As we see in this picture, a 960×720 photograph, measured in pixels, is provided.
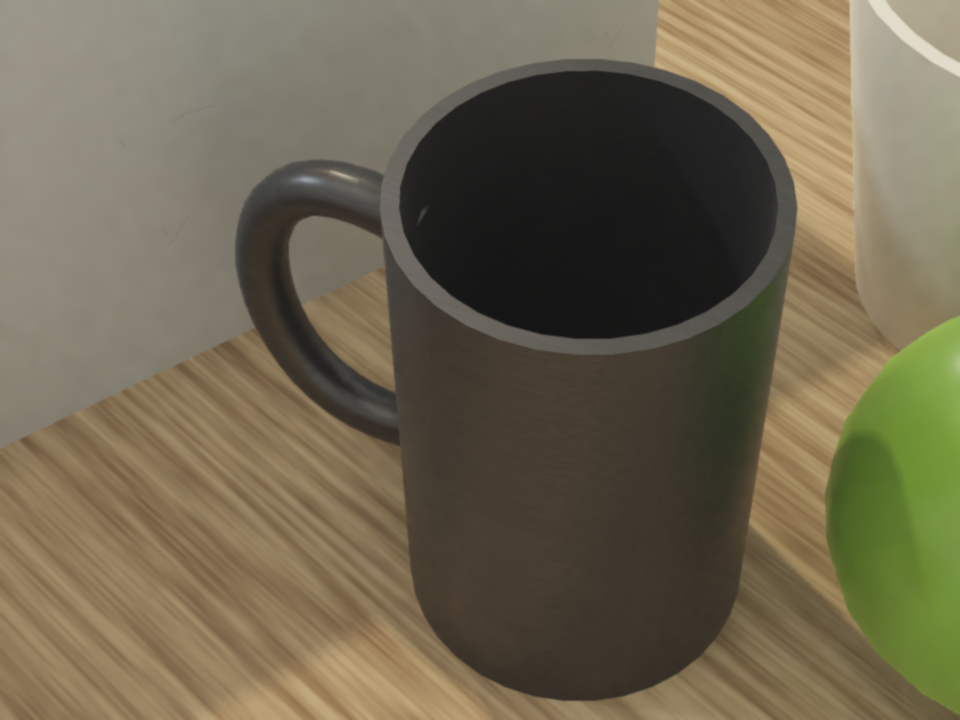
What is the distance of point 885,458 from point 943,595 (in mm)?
25

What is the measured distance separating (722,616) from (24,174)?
0.155 m

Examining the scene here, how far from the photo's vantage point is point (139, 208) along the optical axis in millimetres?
366

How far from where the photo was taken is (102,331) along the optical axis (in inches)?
15.09

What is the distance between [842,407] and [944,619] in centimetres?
9.4

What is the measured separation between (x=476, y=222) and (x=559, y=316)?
0.036 metres

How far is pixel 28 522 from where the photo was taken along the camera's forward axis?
14.83 inches

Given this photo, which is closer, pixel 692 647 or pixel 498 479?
pixel 498 479

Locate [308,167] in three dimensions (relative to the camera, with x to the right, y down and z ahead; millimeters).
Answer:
(-29, -33, 317)

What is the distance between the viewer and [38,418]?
1.279ft

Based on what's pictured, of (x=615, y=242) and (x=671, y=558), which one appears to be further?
(x=615, y=242)

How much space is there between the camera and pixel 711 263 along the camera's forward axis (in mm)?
330

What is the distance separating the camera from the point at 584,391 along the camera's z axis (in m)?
0.278

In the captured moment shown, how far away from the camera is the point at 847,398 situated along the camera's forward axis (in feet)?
1.291

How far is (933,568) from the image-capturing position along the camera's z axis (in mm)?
303

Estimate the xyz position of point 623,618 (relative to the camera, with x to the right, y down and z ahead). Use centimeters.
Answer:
(2.5, 4.6, 32.7)

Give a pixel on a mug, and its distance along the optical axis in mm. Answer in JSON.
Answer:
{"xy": [545, 438], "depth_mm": 288}

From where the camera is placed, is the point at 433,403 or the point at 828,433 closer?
the point at 433,403
